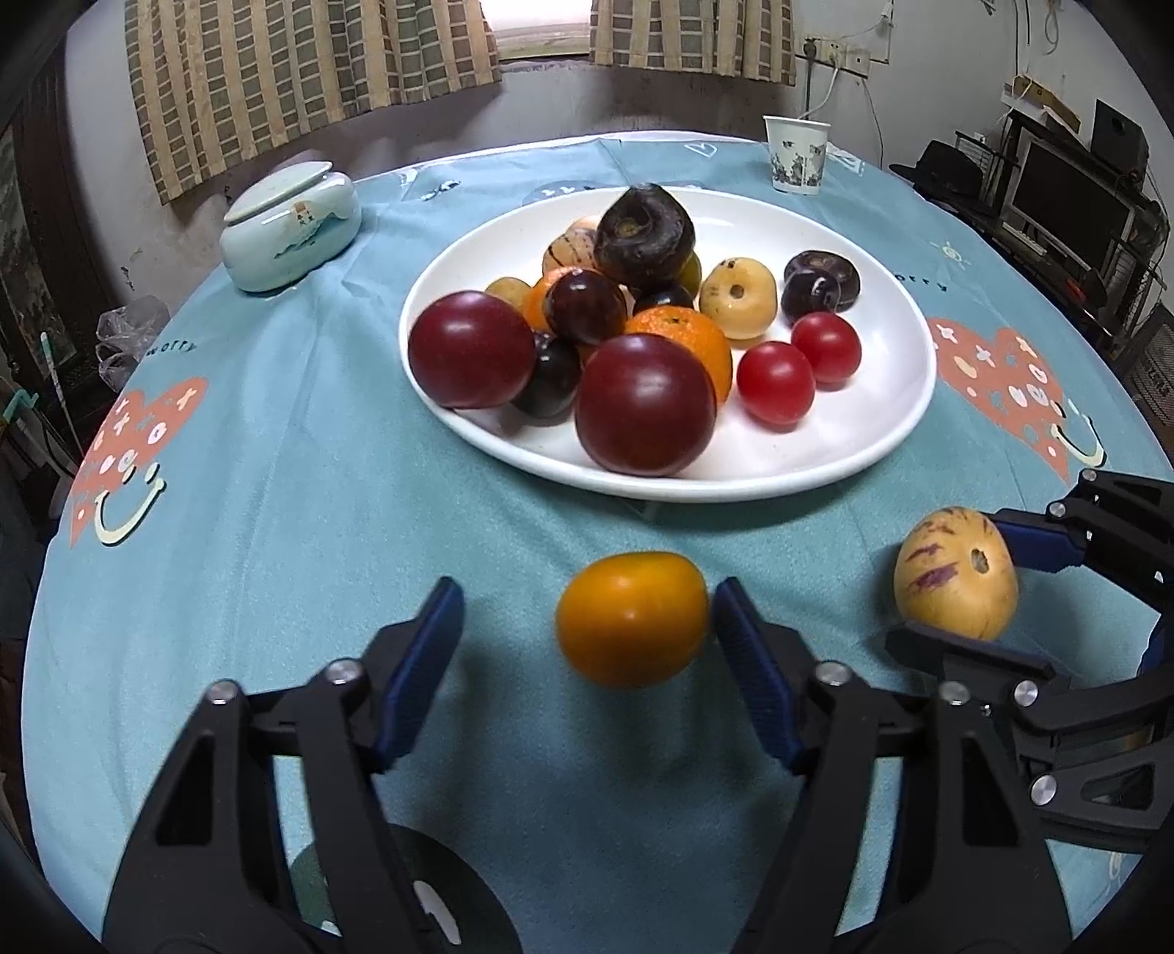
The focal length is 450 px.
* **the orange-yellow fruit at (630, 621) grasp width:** 3.7 cm
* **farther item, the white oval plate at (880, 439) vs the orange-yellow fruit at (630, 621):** the white oval plate
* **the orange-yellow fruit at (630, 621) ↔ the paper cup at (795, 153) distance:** 46.4 cm
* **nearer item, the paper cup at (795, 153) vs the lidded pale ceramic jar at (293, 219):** the lidded pale ceramic jar
